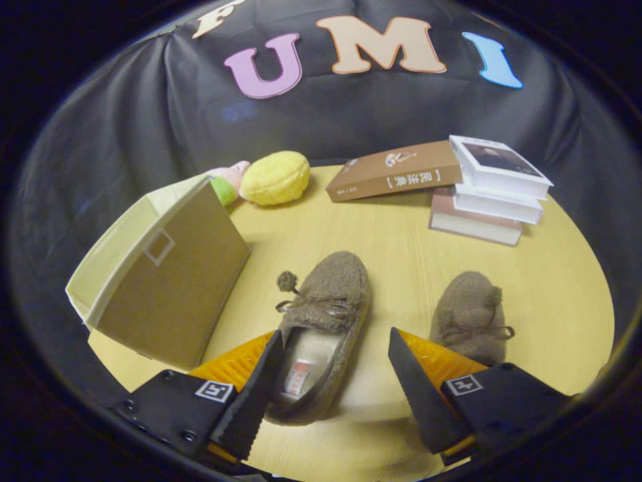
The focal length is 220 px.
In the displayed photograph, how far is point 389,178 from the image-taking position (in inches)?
14.81

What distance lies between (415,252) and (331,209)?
0.664ft

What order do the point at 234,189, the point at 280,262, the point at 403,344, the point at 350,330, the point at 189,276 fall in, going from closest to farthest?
the point at 403,344 → the point at 350,330 → the point at 189,276 → the point at 280,262 → the point at 234,189

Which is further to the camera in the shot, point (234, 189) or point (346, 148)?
point (346, 148)

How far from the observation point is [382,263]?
313mm

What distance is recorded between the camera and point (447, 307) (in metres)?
0.170

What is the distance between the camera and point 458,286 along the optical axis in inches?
7.24

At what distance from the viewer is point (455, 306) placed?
16.4cm

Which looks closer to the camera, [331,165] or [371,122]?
[371,122]

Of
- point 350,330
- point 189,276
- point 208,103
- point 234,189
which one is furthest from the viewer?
point 208,103

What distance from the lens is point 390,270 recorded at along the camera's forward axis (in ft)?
0.986

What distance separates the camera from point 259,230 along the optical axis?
1.465 ft

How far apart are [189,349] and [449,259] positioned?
0.404 m

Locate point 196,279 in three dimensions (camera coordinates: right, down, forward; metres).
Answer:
(-0.172, 0.058, 0.264)

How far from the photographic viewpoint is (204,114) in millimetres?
659

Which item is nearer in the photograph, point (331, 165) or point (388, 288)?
point (388, 288)

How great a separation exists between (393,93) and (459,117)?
0.755 ft

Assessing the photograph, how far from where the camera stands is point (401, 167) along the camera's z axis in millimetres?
379

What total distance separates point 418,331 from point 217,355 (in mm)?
275

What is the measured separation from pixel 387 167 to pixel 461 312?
35.0 cm

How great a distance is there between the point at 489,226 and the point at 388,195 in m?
0.224

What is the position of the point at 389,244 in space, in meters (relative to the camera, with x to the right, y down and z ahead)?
(0.109, 0.006, 0.338)

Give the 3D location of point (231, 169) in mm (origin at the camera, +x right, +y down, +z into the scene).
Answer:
(-263, -239, 576)
